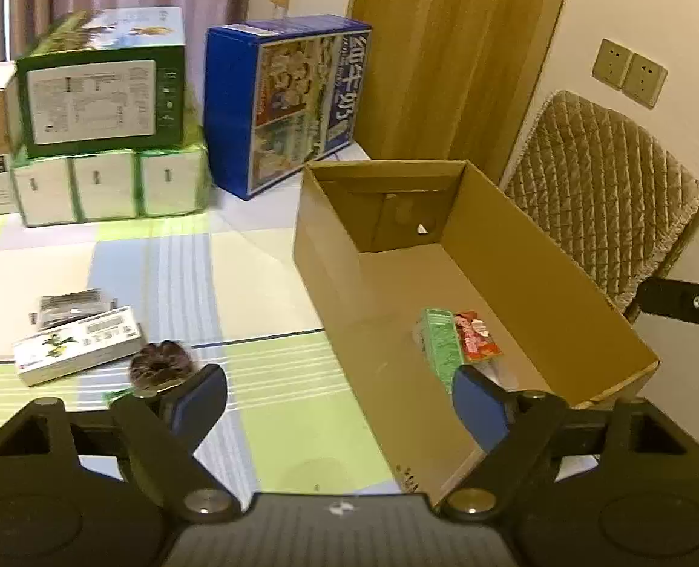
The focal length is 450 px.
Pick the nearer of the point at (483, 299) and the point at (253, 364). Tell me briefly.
The point at (253, 364), it seems.
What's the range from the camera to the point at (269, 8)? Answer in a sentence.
It's 103.3 cm away.
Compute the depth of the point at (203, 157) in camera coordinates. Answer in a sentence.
It's about 52.2 cm away.
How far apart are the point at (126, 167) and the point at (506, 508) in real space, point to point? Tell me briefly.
Straight line: 54.7 cm.
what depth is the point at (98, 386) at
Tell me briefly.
Depth: 36.2 cm.
